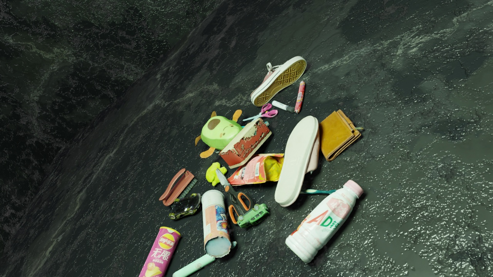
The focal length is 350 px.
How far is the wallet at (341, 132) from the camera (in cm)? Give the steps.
Edges: (326, 159), (362, 128)
Physical span across the line of sight ≈ 12.7 cm
Apparent span = √((362 - 326)² + (159 - 128)²) = 48 px
Depth = focal length × physical span / apparent span = 350 × 12.7 / 48 = 92.6 cm
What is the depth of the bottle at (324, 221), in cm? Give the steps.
Edges: (357, 184), (294, 253)
Physical span across the line of sight ≈ 20.0 cm
Apparent span = √((357 - 294)² + (253 - 184)²) = 93 px
Depth = focal length × physical span / apparent span = 350 × 20.0 / 93 = 75.3 cm
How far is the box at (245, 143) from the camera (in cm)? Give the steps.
Edges: (266, 122), (227, 163)
Physical span across the line of sight ≈ 17.8 cm
Apparent span = √((266 - 227)² + (163 - 122)²) = 57 px
Depth = focal length × physical span / apparent span = 350 × 17.8 / 57 = 109.3 cm
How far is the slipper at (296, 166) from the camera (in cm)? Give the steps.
Edges: (310, 115), (288, 205)
Physical span across the line of sight ≈ 24.3 cm
Apparent span = √((310 - 288)² + (205 - 115)²) = 93 px
Depth = focal length × physical span / apparent span = 350 × 24.3 / 93 = 91.5 cm
